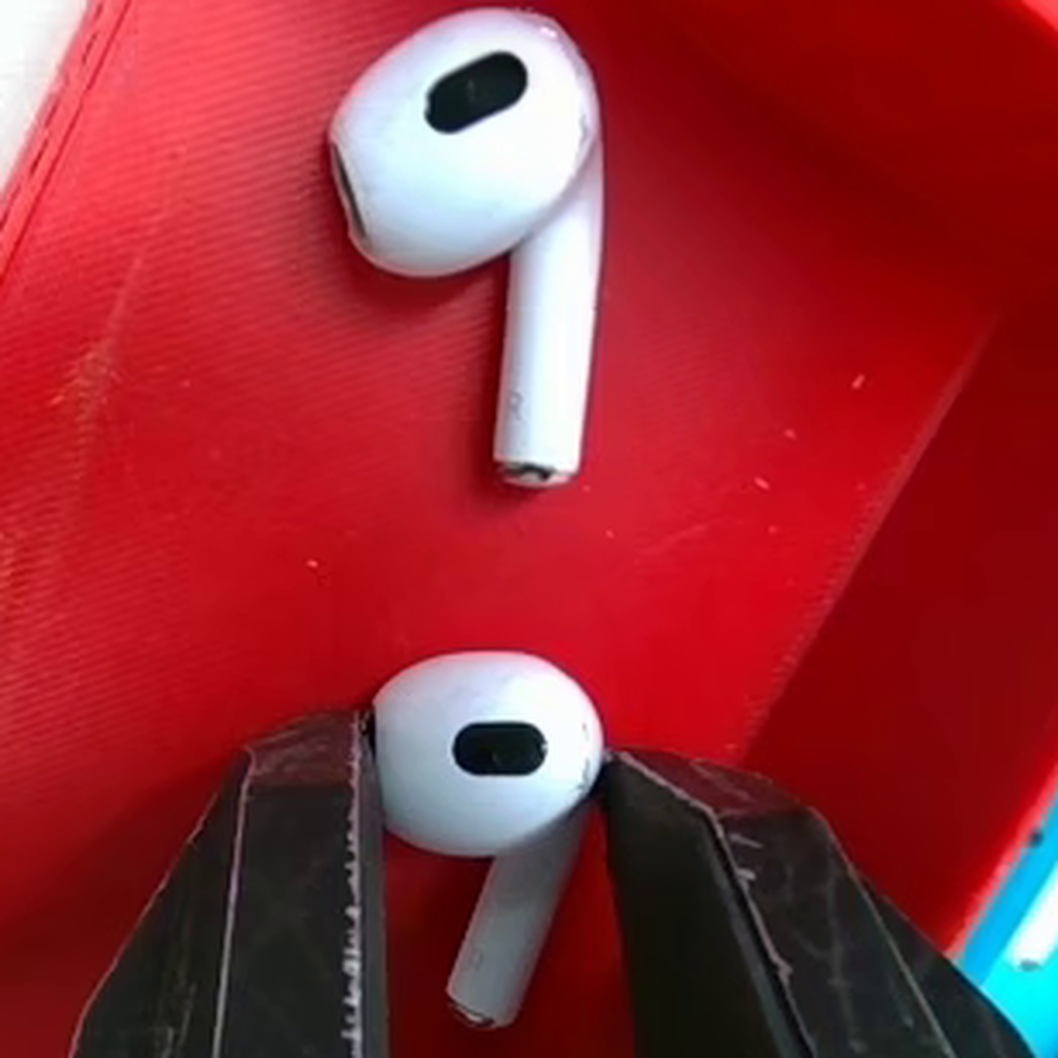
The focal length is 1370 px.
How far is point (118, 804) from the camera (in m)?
0.100
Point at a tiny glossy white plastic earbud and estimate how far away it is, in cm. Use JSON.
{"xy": [463, 143], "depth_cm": 8.3}
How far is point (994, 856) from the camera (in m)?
0.087
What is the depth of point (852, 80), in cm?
8.6
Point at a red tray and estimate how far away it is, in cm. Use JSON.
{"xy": [959, 332], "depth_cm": 10.3}
